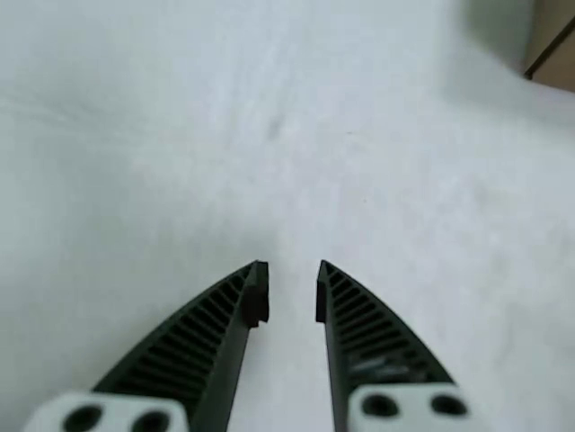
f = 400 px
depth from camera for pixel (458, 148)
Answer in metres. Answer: Somewhere near 0.175 metres.
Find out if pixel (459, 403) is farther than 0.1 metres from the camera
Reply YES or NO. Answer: NO
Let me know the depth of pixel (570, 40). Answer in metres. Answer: Depth: 0.152 metres.
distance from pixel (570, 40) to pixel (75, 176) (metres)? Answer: They're about 0.204 metres apart.
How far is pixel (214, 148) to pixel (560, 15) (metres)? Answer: Close to 0.150 metres.
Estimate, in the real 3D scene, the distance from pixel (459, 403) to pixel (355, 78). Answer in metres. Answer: Just about 0.149 metres.
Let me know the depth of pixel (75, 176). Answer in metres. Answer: 0.172 metres.
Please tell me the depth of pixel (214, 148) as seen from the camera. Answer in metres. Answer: That's 0.176 metres.
